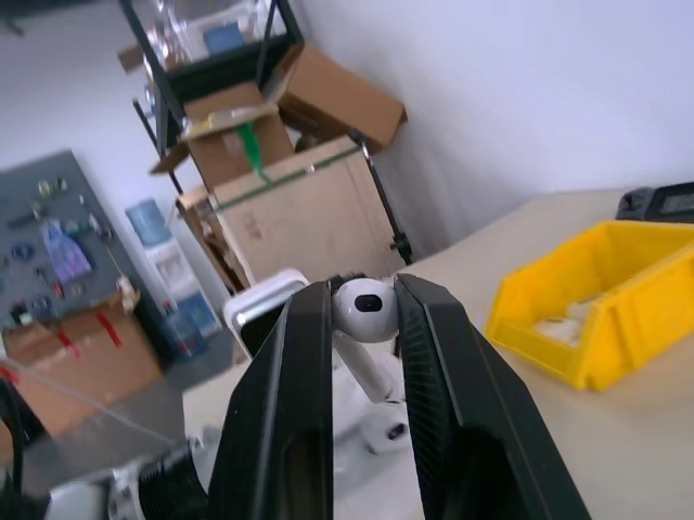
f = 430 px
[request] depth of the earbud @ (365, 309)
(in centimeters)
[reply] approx. 10.3 cm
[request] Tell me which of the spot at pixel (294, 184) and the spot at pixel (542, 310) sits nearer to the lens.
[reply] the spot at pixel (542, 310)
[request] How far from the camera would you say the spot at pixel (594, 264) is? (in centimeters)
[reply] approx. 44.2 cm
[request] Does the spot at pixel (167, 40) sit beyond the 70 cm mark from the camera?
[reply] yes
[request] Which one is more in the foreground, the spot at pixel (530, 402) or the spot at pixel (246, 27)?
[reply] the spot at pixel (530, 402)
